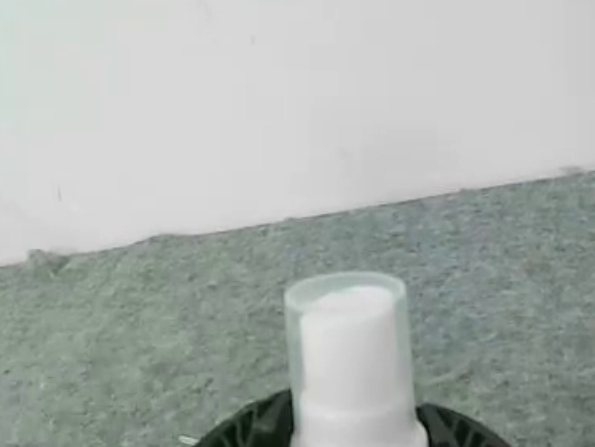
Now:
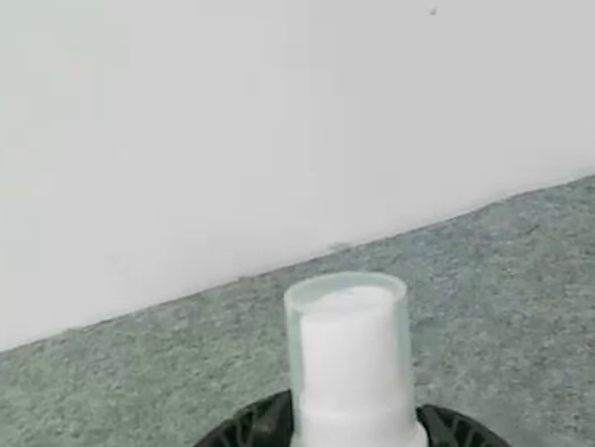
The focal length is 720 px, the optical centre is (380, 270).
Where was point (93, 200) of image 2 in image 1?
[332, 94]
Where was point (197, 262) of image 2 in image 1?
[419, 168]
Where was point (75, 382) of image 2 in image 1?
[296, 268]
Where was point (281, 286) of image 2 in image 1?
[503, 203]
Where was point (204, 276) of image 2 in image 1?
[425, 184]
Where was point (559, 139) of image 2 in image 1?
out of view
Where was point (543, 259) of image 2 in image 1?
out of view
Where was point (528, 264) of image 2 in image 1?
out of view
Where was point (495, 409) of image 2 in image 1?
out of view
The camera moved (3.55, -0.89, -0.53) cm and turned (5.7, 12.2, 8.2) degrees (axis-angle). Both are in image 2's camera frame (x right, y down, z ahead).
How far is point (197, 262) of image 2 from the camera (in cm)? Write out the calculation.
Same point in image 1: (419, 168)
Lens distortion: small
Without the rotation = (419, 168) rotated by (-5.7, -12.2, -8.2) degrees = (255, 246)
Disparity in x = 255 − 197 = 58 px
Pixels from centre = 255 − 380 = -125 px
Depth = (focal length × move right − pixels from centre × move ahead) / disparity = (720 × 3.55 − (-125) × (-0.53)) / 58 = (2556 − 66.25) / 58 = 2489.75 / 58 = 42.9 cm
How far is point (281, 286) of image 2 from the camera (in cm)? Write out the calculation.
Same point in image 1: (503, 203)
Lens distortion: small
Without the rotation = (503, 203) rotated by (-5.7, -12.2, -8.2) degrees = (343, 270)
Disparity in x = 343 − 281 = 62 px
Pixels from centre = 343 − 380 = -37 px
Depth = (focal length × move right − pixels from centre × move ahead) / disparity = (720 × 3.55 − (-37) × (-0.53)) / 62 = (2556 − 19.61) / 62 = 2536.39 / 62 = 40.9 cm
